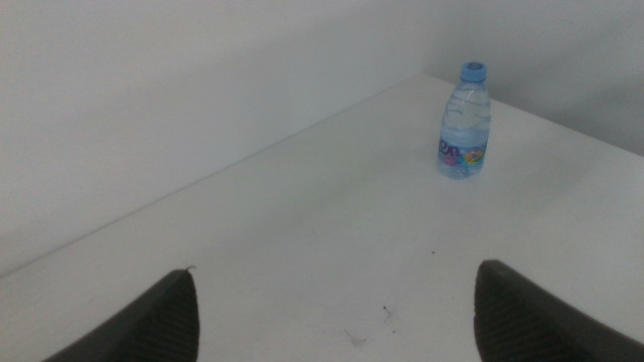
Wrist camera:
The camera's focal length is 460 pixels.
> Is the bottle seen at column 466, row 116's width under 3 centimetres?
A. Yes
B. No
B
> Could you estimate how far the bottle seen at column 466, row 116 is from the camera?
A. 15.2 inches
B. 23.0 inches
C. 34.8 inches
B
